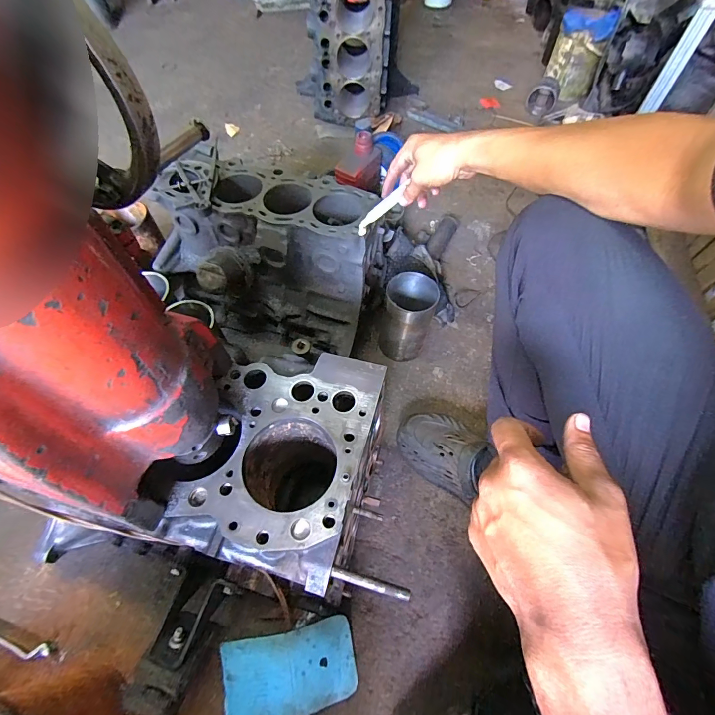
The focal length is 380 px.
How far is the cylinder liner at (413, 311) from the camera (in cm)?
75.3
